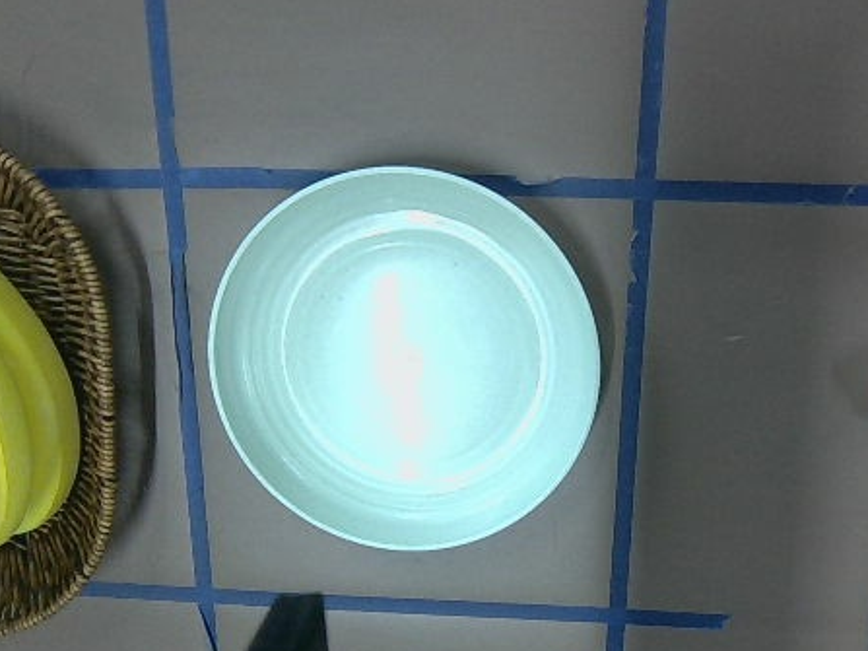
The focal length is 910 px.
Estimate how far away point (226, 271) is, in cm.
46.9
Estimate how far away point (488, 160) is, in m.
0.45
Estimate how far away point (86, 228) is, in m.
0.47
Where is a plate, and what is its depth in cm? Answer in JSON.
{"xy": [406, 339], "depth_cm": 46.8}
